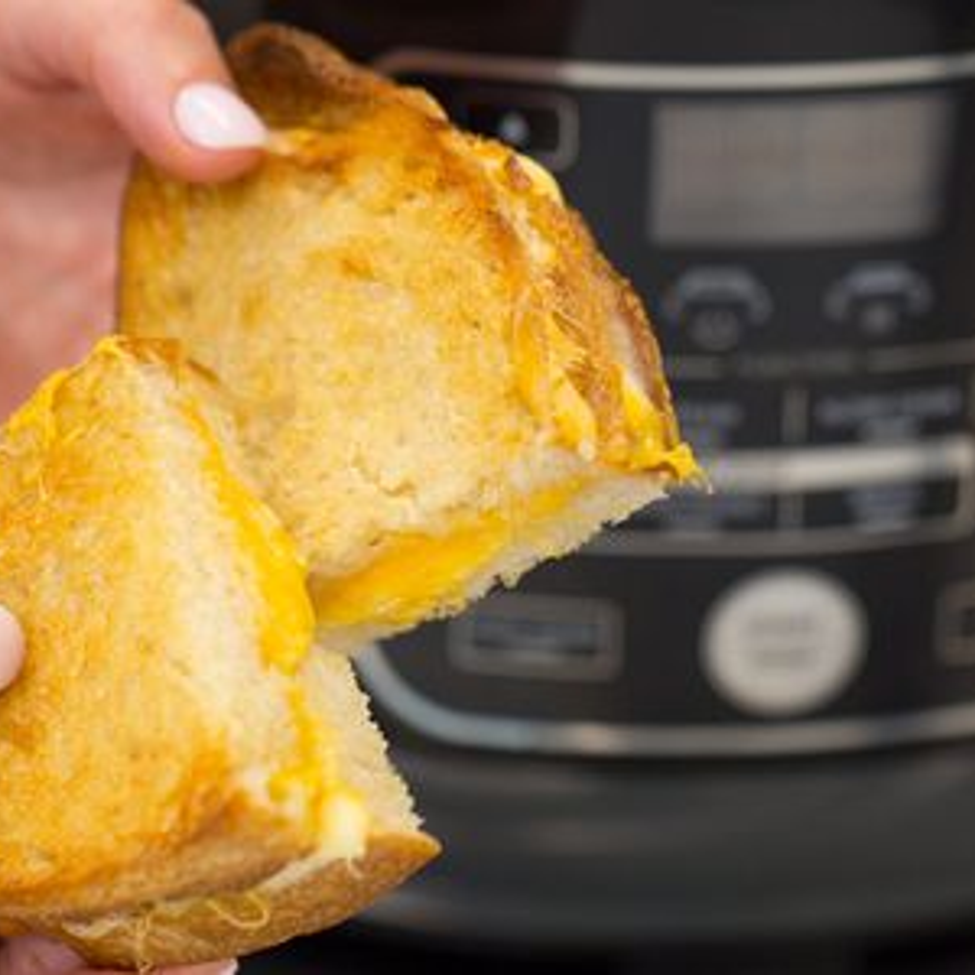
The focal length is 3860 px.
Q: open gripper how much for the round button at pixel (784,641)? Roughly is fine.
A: It's about 3 cm across.
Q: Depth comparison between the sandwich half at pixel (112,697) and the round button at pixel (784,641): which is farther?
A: The round button, it's more distant.
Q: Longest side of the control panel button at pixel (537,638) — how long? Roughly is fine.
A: I make the control panel button at pixel (537,638) about 4 cm.
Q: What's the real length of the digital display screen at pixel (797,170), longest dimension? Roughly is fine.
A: Roughly 6 cm at its longest.
